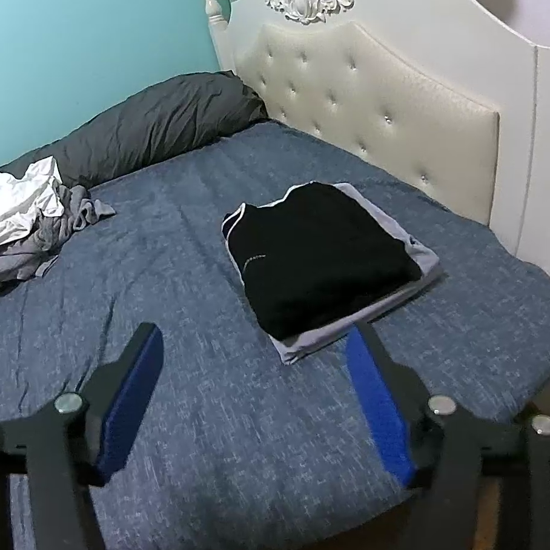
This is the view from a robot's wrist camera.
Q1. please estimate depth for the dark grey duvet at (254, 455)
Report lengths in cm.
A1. That's 37.7cm.

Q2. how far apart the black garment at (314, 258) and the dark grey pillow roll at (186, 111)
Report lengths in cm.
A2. It's about 83.7cm.

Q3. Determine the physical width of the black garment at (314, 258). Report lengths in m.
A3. About 0.218m.

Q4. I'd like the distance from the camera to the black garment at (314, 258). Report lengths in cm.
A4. Somewhere near 50.8cm.

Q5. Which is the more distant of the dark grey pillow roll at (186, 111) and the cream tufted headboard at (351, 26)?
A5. The dark grey pillow roll is the more distant one.

